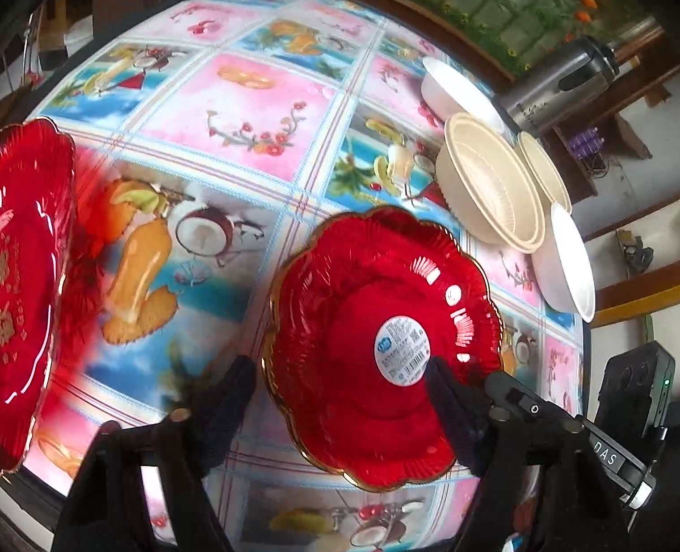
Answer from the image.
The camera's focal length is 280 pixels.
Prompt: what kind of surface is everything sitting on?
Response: a table with a colorful patterned cover

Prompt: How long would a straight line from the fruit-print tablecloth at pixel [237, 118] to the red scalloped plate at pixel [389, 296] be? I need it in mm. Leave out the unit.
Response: 166

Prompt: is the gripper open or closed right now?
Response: the gripper is open, with a wide gap between its two fingers.

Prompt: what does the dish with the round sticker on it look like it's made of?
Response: shiny see-through red plastic or glass

